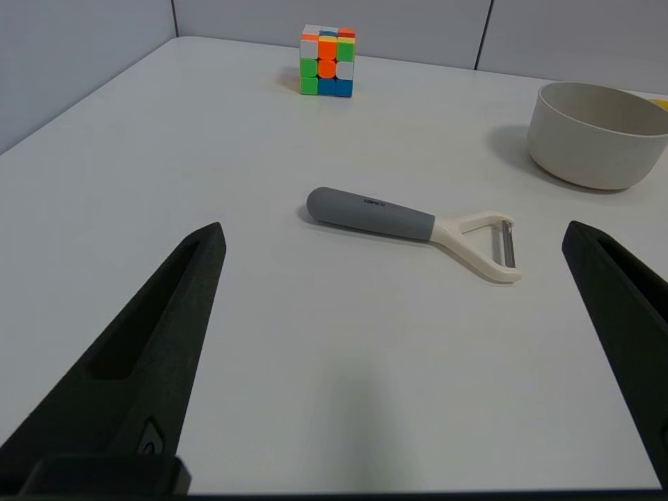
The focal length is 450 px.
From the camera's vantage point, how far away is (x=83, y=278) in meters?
0.261

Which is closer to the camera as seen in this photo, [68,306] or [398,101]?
[68,306]

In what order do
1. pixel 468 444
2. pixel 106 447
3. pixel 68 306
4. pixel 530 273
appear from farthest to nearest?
pixel 530 273
pixel 68 306
pixel 468 444
pixel 106 447

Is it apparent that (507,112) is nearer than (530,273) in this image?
No

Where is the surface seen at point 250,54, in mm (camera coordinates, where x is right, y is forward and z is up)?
(-104, 576, 247)

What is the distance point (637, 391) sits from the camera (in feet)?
0.275

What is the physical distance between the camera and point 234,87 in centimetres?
48.8

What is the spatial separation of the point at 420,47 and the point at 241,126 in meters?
0.303

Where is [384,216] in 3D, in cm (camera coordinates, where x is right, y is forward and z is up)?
(3.3, 29.2, 2.2)

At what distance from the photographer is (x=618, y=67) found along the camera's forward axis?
569 mm

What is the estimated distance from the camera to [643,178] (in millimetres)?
365

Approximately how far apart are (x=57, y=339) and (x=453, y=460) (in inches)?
7.73

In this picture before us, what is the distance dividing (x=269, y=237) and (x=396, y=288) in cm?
9.0

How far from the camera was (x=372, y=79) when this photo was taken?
53.6 cm

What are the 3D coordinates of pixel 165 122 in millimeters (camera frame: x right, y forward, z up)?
(-150, 414, 114)

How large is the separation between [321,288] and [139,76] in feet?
1.212

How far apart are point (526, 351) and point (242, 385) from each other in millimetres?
147

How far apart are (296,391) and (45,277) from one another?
159 mm

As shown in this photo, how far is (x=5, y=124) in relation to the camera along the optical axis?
360mm

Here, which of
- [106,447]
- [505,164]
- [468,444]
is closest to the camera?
[106,447]

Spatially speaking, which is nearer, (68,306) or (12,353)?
(12,353)

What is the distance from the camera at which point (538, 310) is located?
0.256 metres

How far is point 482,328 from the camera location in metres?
0.245
